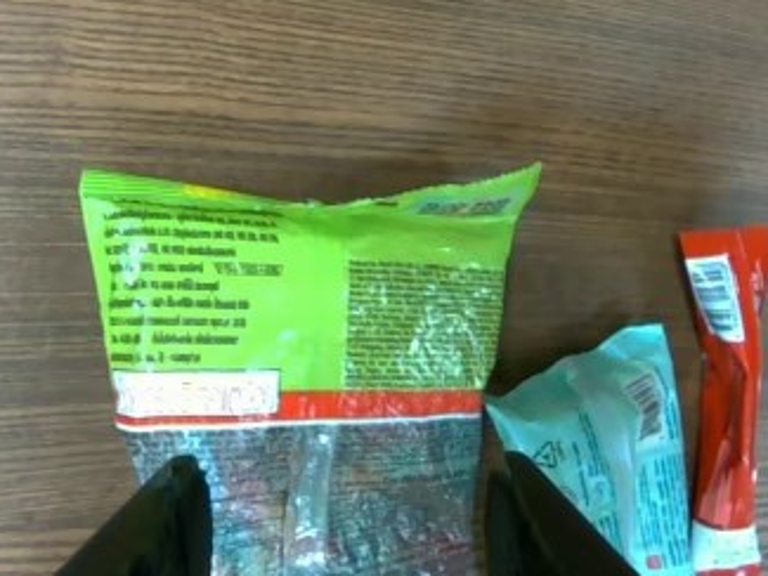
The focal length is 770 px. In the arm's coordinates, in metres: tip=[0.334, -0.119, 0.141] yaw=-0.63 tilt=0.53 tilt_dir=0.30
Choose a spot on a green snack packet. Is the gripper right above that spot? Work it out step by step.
Green snack packet: at (301, 315)
Where the gripper would land: (201, 332)
Error right in the picture ≈ 0.029 m
Error up in the picture ≈ 0.004 m
Picture right, in the arm's axes = (cos(yaw), sin(yaw)) = (cos(-0.63), sin(-0.63)) = (0.808, -0.589)
Picture up, in the arm's axes = (-sin(yaw), cos(yaw)) = (0.589, 0.808)
Move = error right × picture right + error up × picture up = 0.029 × (0.808, -0.589) + 0.004 × (0.589, 0.808) = (0.026, -0.014) m
Target = tip + move = (0.334, -0.119) + (0.026, -0.014) = (0.360, -0.133) m
Length of the move = √(0.026² + (-0.014)²) = 0.030 m
Lined up (within 0.02 m)? 0.030 ≥ 0.02, so no
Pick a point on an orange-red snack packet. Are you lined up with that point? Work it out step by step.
Orange-red snack packet: at (726, 256)
Where the gripper would land: (201, 332)
Error right in the picture ≈ 0.197 m
Error up in the picture ≈ 0.017 m
Picture right, in the arm's axes = (cos(yaw), sin(yaw)) = (cos(-0.63), sin(-0.63)) = (0.808, -0.589)
Picture up, in the arm's axes = (-sin(yaw), cos(yaw)) = (0.589, 0.808)
Move = error right × picture right + error up × picture up = 0.197 × (0.808, -0.589) + 0.017 × (0.589, 0.808) = (0.169, -0.102) m
Target = tip + move = (0.334, -0.119) + (0.169, -0.102) = (0.503, -0.221) m
Length of the move = √(0.169² + (-0.102)²) = 0.197 m
Lined up (within 0.02 m)? 0.197 ≥ 0.02, so no
